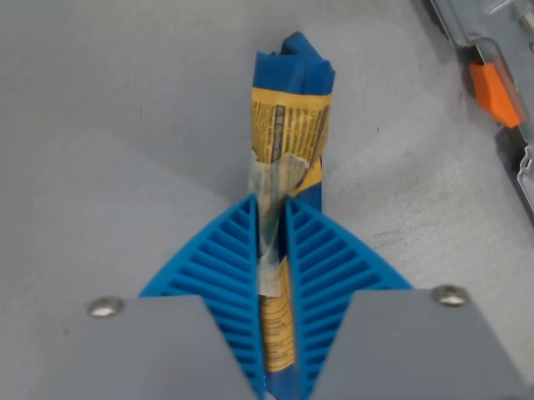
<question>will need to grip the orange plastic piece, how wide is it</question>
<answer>The orange plastic piece: about 1.2 cm.</answer>
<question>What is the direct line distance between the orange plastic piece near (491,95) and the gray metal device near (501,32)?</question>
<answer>2.2 cm or so.</answer>
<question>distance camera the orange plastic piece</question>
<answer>It's roughly 18.5 cm from the lens.</answer>
